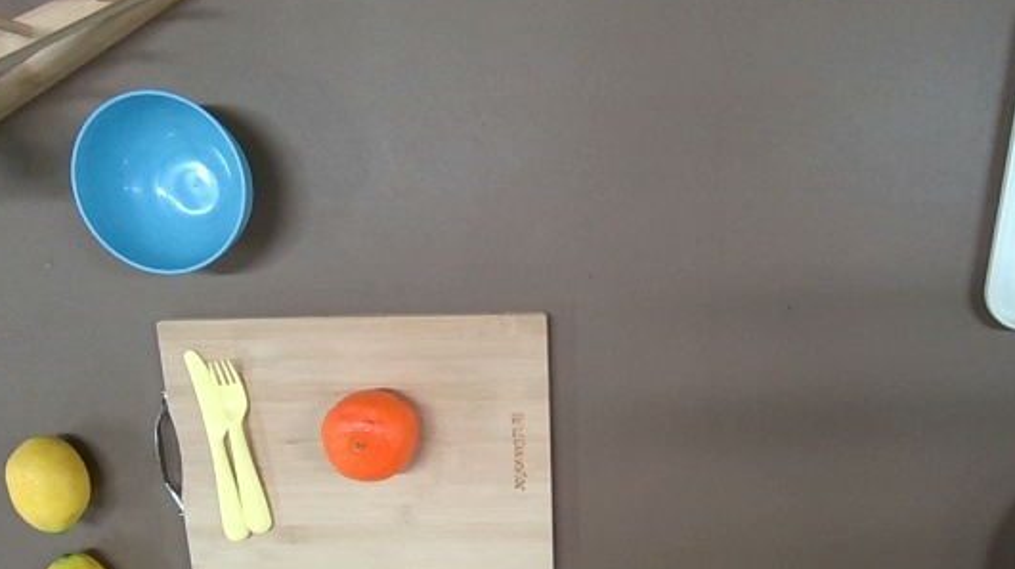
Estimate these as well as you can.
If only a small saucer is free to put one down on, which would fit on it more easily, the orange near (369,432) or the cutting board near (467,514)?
the orange

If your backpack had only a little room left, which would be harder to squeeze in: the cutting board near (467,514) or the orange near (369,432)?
the cutting board

